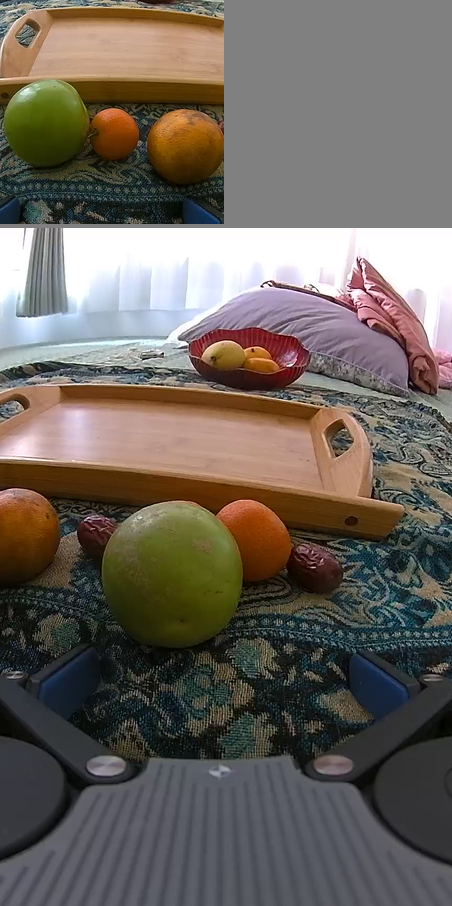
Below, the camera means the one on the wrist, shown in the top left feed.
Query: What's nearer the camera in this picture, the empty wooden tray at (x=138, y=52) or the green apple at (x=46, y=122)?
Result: The green apple.
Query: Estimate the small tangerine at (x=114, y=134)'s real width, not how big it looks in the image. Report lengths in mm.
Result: 32 mm.
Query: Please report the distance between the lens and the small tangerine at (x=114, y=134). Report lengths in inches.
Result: 6.2 in.
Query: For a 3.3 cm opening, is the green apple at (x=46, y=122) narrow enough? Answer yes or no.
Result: No.
